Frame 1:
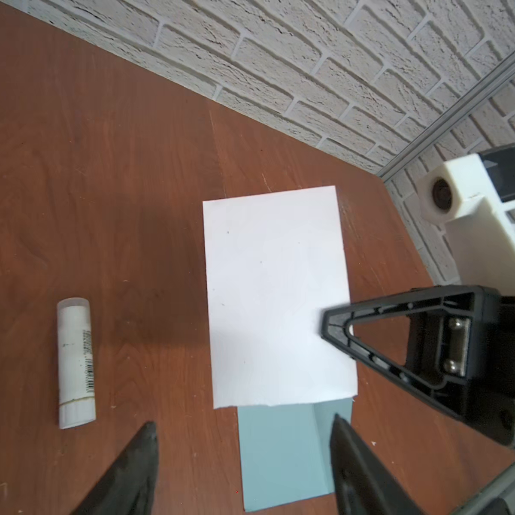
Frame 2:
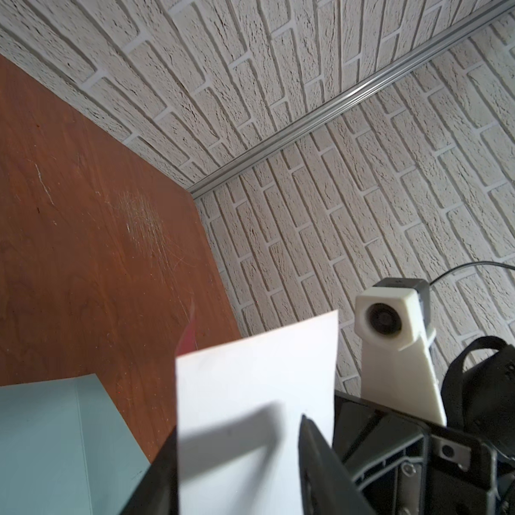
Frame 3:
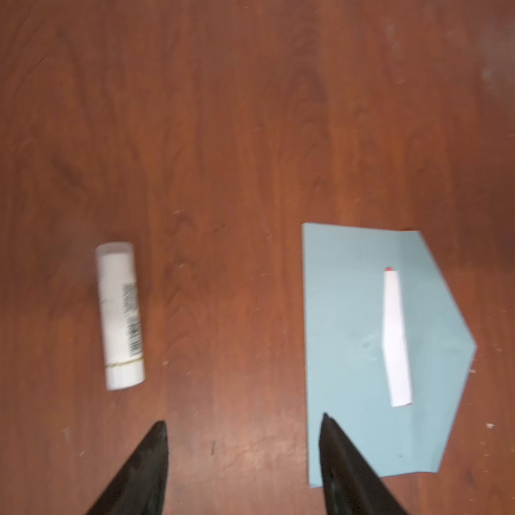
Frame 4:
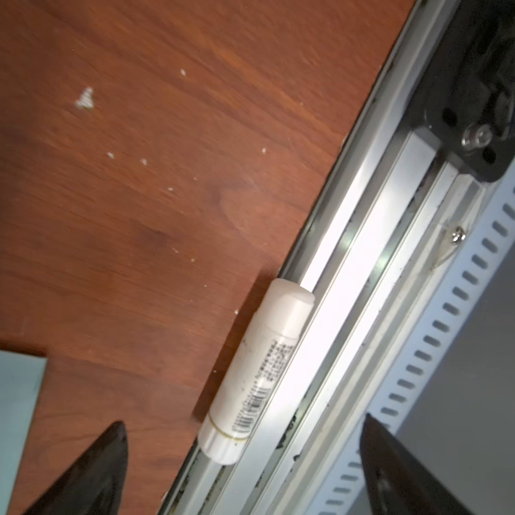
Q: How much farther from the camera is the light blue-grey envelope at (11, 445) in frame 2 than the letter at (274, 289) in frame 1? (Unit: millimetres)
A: 50 mm.
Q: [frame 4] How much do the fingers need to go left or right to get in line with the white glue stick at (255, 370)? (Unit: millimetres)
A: 6 mm to the right.
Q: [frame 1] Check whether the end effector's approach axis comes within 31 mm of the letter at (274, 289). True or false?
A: True.
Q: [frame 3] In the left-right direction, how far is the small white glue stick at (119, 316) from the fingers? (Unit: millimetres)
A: 89 mm to the left.
